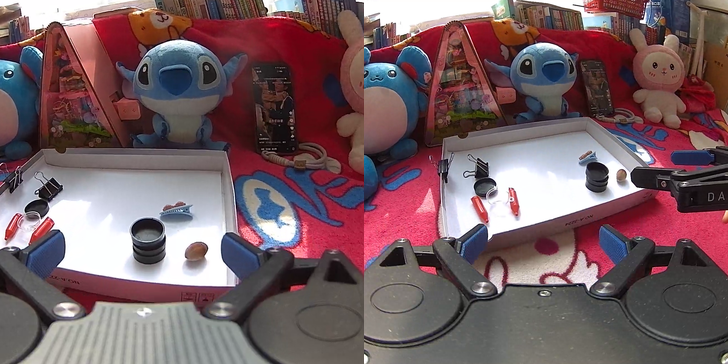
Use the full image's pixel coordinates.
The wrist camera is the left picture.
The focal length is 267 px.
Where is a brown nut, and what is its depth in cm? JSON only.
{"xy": [195, 251], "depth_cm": 24.3}
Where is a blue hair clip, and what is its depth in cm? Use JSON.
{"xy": [177, 210], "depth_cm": 30.1}
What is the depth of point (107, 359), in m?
0.040
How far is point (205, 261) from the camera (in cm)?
24.6
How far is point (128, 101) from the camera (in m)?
0.444
